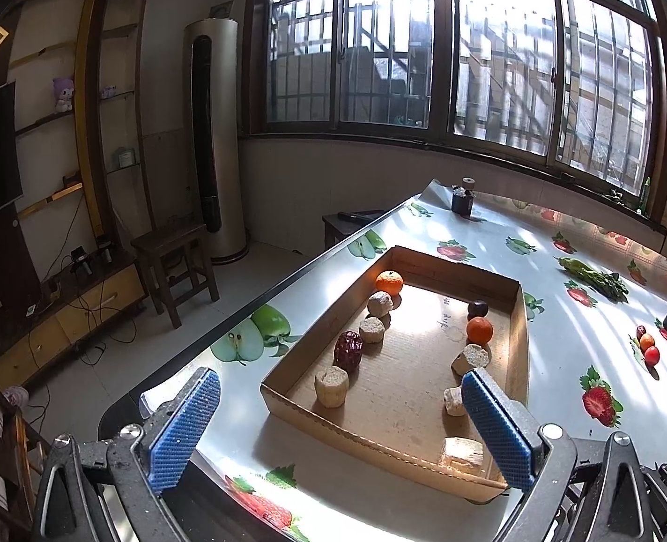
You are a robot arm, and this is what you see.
**What's the straight distance from the shallow cardboard tray seen at (380, 430) over to the stool seen at (174, 259)?
1) 101.9 centimetres 2) 194.8 centimetres**
2) 194.8 centimetres

**Check whether the dark plum seen at (476, 307) lies at a greater depth than the red date seen at (348, 350).
1) No 2) Yes**
2) Yes

**From this vantage point, how far off is the point at (427, 158)?
1) 55.0 centimetres 2) 85.2 centimetres 3) 204.5 centimetres 4) 132.0 centimetres**
4) 132.0 centimetres

